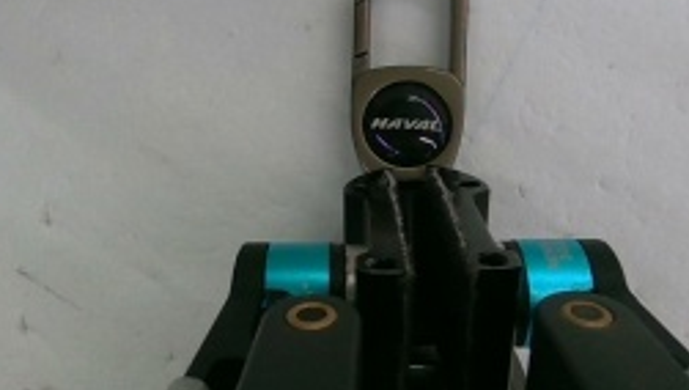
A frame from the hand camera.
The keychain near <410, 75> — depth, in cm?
about 9 centimetres

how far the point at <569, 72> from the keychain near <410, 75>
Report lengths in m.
about 0.04 metres

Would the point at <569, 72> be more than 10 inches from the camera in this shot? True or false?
false

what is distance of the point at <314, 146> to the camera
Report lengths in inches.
about 5 inches

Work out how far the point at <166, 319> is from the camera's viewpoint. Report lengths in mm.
about 117 millimetres

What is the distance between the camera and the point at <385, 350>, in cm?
about 8 centimetres

